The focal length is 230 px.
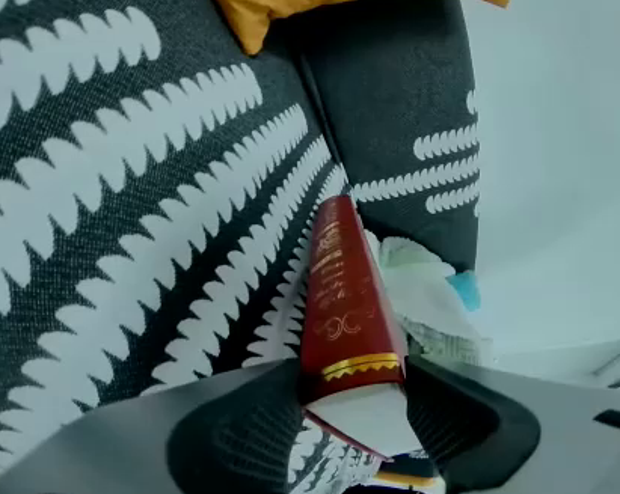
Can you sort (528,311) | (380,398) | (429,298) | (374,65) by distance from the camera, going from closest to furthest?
(380,398)
(374,65)
(429,298)
(528,311)

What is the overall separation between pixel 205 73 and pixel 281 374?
0.22m

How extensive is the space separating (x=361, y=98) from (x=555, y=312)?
1.08 m

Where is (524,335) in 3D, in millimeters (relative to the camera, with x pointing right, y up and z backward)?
(973, -418, -731)

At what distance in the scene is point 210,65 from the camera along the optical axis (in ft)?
0.53

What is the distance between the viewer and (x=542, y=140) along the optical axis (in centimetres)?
30.5

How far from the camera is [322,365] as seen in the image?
0.293 feet

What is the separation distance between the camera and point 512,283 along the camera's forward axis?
0.58 metres

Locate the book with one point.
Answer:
[346,303]

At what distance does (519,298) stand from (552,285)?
0.13 meters

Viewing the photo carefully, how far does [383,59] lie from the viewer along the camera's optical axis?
28.3cm

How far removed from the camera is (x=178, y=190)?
0.14m

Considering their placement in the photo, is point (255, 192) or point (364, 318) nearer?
point (364, 318)

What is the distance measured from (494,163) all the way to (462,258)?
0.870 feet

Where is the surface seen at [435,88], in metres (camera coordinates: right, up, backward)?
(0.196, 0.268, -0.295)

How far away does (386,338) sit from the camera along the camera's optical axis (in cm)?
8.9

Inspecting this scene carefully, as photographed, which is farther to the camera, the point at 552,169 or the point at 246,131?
the point at 552,169

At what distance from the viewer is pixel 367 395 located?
76mm
